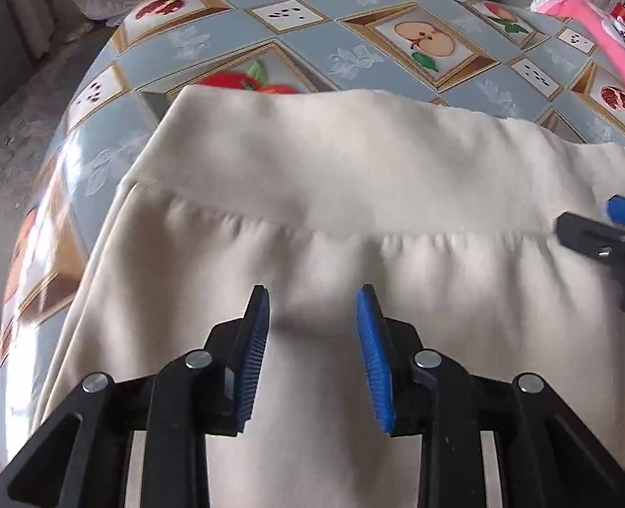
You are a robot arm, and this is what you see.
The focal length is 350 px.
<question>what's the real distance the spot at pixel (243, 247) to the spot at pixel (172, 342)
(A) 3.0cm
(B) 5.4cm</question>
<answer>(B) 5.4cm</answer>
<question>The spot at pixel (534, 339) closer than 10cm to the lens?
(A) No
(B) Yes</question>
<answer>(A) No</answer>
<question>how much further is the spot at pixel (304, 294) than the spot at pixel (316, 439) from the cam
(A) 4.7cm
(B) 12.8cm
(C) 2.8cm
(D) 7.7cm</question>
<answer>(C) 2.8cm</answer>
<question>how far away is the spot at pixel (130, 324) from the camera in this shot
(A) 12.7cm
(B) 24.7cm</question>
<answer>(A) 12.7cm</answer>
<question>How far from the camera would you say the spot at pixel (172, 342) is?
(A) 19.7cm
(B) 13.3cm</question>
<answer>(B) 13.3cm</answer>
<question>At what distance from the camera does the spot at pixel (243, 247) appear?
(A) 15.7cm
(B) 24.3cm</question>
<answer>(A) 15.7cm</answer>
